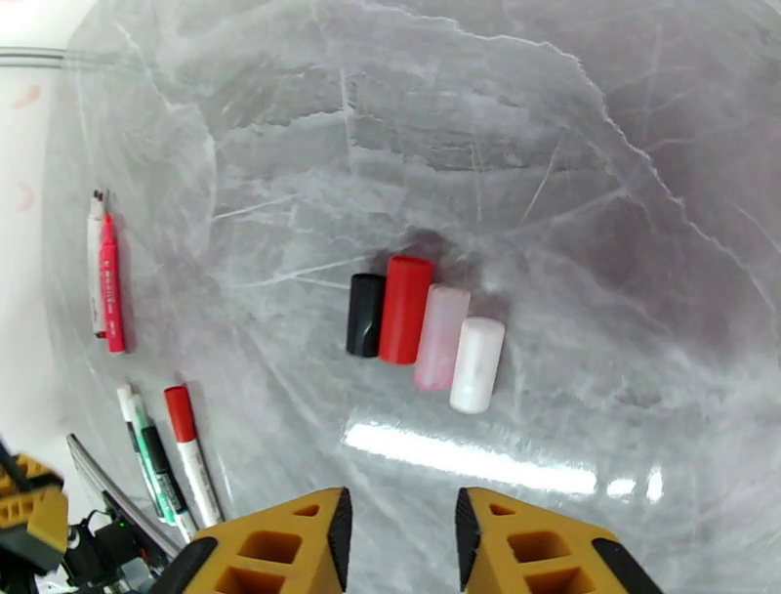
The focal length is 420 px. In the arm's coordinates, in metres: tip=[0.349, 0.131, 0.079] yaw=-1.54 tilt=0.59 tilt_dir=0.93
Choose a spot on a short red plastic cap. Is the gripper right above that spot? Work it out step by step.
Short red plastic cap: pixel (177, 397)
Spot straight below the gripper: (494, 407)
Gap right in the picture ≈ -0.207 m
Gap up in the picture ≈ -0.034 m, after correcting for the viewing angle (in raw pixels, the point is above the landing spot)
Picture right, in the arm's axes = (cos(yaw), sin(yaw)) = (cos(-1.54), sin(-1.54)) = (0.031, -1.000)
Picture up, in the arm's axes = (-sin(yaw), cos(yaw)) = (1.000, 0.031)
Move = gap right · picture right + gap up · picture up = -0.207 · (0.031, -1.000) + (-0.034) · (1.000, 0.031) = (-0.040, 0.206) m
New position = tip + move = (0.349, 0.131) + (-0.040, 0.206) = (0.309, 0.337) m
Distance to move = √((-0.040)² + 0.206²) = 0.210 m
Lined up (within 0.02 m)? 0.210 ≥ 0.02, so no
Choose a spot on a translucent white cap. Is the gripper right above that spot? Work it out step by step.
Translucent white cap: pixel (481, 339)
Spot straight below the gripper: (494, 407)
Gap right in the picture ≈ -0.002 m
Gap up in the picture ≈ 0.029 m
Picture right, in the arm's axes = (cos(yaw), sin(yaw)) = (cos(-1.54), sin(-1.54)) = (0.031, -1.000)
Picture up, in the arm's axes = (-sin(yaw), cos(yaw)) = (1.000, 0.031)
Move = gap right · picture right + gap up · picture up = -0.002 · (0.031, -1.000) + 0.029 · (1.000, 0.031) = (0.029, 0.003) m
New position = tip + move = (0.349, 0.131) + (0.029, 0.003) = (0.378, 0.134) m
Distance to move = √(0.029² + 0.003²) = 0.029 m
Lined up (within 0.02 m)? 0.029 ≥ 0.02, so no
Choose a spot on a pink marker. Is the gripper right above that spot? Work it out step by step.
Pink marker: pixel (109, 258)
Spot straight below the gripper: (494, 407)
Gap right in the picture ≈ -0.309 m
Gap up in the picture ≈ 0.063 m
Picture right, in the arm's axes = (cos(yaw), sin(yaw)) = (cos(-1.54), sin(-1.54)) = (0.031, -1.000)
Picture up, in the arm's axes = (-sin(yaw), cos(yaw)) = (1.000, 0.031)
Move = gap right · picture right + gap up · picture up = -0.309 · (0.031, -1.000) + 0.063 · (1.000, 0.031) = (0.053, 0.311) m
New position = tip + move = (0.349, 0.131) + (0.053, 0.311) = (0.402, 0.442) m
Distance to move = √(0.053² + 0.311²) = 0.315 m
Lined up (within 0.02 m)? 0.315 ≥ 0.02, so no
